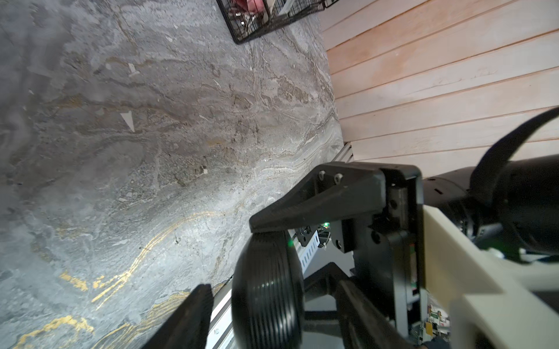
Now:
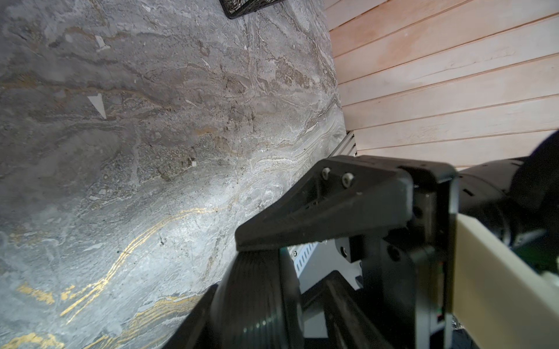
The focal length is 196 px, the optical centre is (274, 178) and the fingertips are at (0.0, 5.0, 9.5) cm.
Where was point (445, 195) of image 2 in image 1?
[413, 190]
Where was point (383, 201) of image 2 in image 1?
[364, 192]
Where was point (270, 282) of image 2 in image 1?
[279, 253]
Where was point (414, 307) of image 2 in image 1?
[392, 279]
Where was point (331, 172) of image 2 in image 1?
[326, 174]
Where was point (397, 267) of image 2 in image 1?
[379, 248]
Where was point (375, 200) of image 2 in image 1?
[358, 191]
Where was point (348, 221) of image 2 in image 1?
[338, 208]
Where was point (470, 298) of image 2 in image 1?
[438, 273]
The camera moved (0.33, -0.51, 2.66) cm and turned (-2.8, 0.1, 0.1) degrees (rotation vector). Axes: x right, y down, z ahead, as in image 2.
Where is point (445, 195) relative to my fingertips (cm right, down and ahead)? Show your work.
Match in image 1: (413, 190)
Lens distortion: small
With the camera's turn undone = (413, 190) rotated by (2.8, -0.1, -0.1) degrees = (412, 180)
Shift in x = 412 - 445 = -33 px
Pixels from centre = 412 - 274 = 138 px
Depth = (focal length * move right - pixels from centre * move ahead) / shift = (196 * 0.33 - 138 * 2.66) / (-33) = (64.68 - 367.08) / (-33) = -302.4 / (-33) = 9.2 cm
Right of the camera = (x - centre x) * depth / focal length = (445 - 274) * 9.2 / 196 = 8.0 cm
Down from the camera = (y - centre y) * depth / focal length = (195 - 178) * 9.2 / 196 = 0.8 cm
From the fingertips = (right, down, depth) - fingertips = (8.0, 0.8, 9.2) - (0.0, 5.0, 9.5) = (8.0, -4.2, -0.3) cm
Would closing now pinch that exact spot? no
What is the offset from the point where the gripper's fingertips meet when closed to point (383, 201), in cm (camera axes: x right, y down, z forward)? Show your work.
Match in image 1: (364, 192)
Lens distortion: small
With the camera's turn undone = (364, 192) rotated by (2.8, -0.1, -0.1) degrees = (363, 182)
Shift in x = 363 - 383 = -20 px
Pixels from centre = 363 - 274 = 89 px
Depth = (focal length * move right - pixels from centre * move ahead) / shift = (196 * 0.33 - 89 * 2.66) / (-20) = (64.68 - 236.74) / (-20) = -172.06 / (-20) = 8.6 cm
Right of the camera = (x - centre x) * depth / focal length = (383 - 274) * 8.6 / 196 = 4.8 cm
Down from the camera = (y - centre y) * depth / focal length = (201 - 178) * 8.6 / 196 = 1.0 cm
From the fingertips = (right, down, depth) - fingertips = (4.8, 1.0, 8.6) - (0.0, 5.0, 9.5) = (4.8, -4.0, -0.9) cm
Would closing now pinch that exact spot? no
